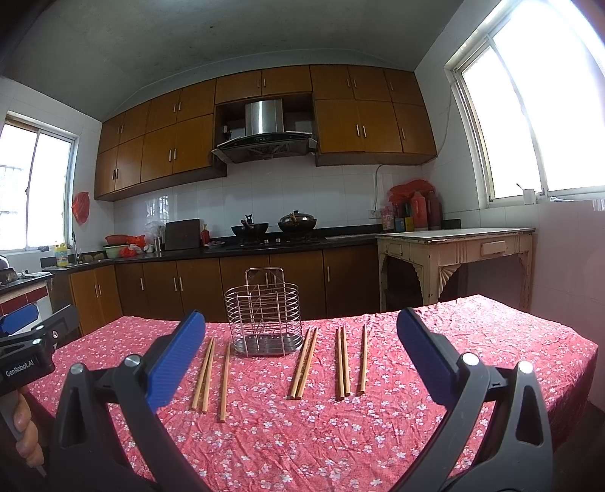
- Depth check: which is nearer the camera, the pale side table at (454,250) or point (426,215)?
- The pale side table at (454,250).
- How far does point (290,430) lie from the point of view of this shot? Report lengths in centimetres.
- 22.4 centimetres.
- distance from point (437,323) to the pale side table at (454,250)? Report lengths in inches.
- 19.1 inches.
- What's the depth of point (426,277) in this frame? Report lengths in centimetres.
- 86.1 centimetres.
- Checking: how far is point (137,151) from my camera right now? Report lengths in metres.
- 1.797 metres.
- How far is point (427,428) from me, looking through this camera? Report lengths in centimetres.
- 18.6 centimetres.
